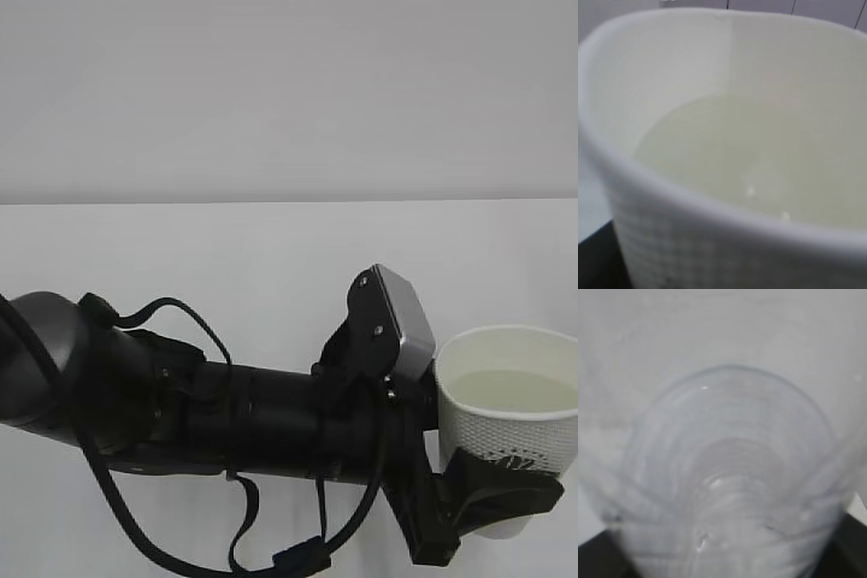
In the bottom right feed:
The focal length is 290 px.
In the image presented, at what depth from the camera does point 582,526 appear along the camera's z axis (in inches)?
14.51

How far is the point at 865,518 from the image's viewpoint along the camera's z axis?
444 mm

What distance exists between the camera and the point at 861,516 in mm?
445

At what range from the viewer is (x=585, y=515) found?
1.254 feet

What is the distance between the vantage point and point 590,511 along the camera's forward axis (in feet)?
1.273
